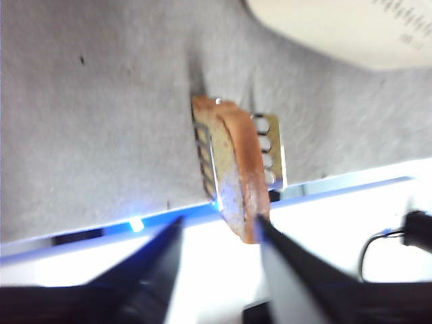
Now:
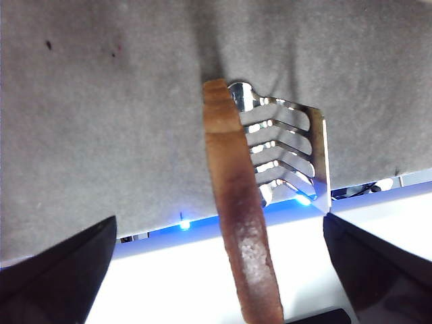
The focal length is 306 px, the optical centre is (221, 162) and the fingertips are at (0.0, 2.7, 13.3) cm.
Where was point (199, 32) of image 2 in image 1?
[190, 62]
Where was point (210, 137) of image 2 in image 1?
[224, 113]
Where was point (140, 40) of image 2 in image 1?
[149, 64]
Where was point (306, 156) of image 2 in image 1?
[266, 151]
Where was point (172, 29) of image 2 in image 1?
[172, 58]
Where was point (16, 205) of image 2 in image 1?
[32, 188]
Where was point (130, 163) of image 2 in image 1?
[132, 156]
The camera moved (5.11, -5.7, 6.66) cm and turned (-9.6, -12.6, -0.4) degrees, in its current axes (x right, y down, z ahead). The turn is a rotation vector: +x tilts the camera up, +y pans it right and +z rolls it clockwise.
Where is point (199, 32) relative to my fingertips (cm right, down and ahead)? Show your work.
Same point in image 1: (190, 62)
Lens distortion: small
Corrected for the turn = (190, 62) rotated by (9.6, 12.6, 0.4) degrees = (259, 1)
Disparity in x = 259 - 199 = 60 px
Pixels from centre = 259 - 221 = 38 px
Depth = (focal length · move right - pixels from centre · move ahead) / disparity = (306 · 5.11 - 38 · 6.66) / 60 = (1563.66 - 253.08) / 60 = 1310.58 / 60 = 21.8 cm
Right of the camera = (x - centre x) · depth / focal length = (199 - 221) · 21.8 / 306 = -1.6 cm
Down from the camera = (y - centre y) · depth / focal length = (32 - 162) · 21.8 / 306 = -9.3 cm
Offset = (right, down, depth) - fingertips = (-1.6, -9.3, 21.8) - (0.0, 2.7, 13.3) = (-1.6, -12.0, 8.5) cm
Between the fingers? no
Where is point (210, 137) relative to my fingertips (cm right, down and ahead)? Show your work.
Same point in image 1: (224, 113)
Lens distortion: small
Corrected for the turn = (224, 113) rotated by (9.6, 12.6, 0.4) degrees = (295, 56)
Disparity in x = 295 - 210 = 85 px
Pixels from centre = 295 - 221 = 74 px
Depth = (focal length · move right - pixels from centre · move ahead) / disparity = (306 · 5.11 - 74 · 6.66) / 85 = (1563.66 - 492.84) / 85 = 1070.82 / 85 = 12.6 cm
Right of the camera = (x - centre x) · depth / focal length = (210 - 221) · 12.6 / 306 = -0.5 cm
Down from the camera = (y - centre y) · depth / focal length = (137 - 162) · 12.6 / 306 = -1.0 cm
Offset = (right, down, depth) - fingertips = (-0.5, -1.0, 12.6) - (0.0, 2.7, 13.3) = (-0.5, -3.7, -0.7) cm
Between the fingers? no
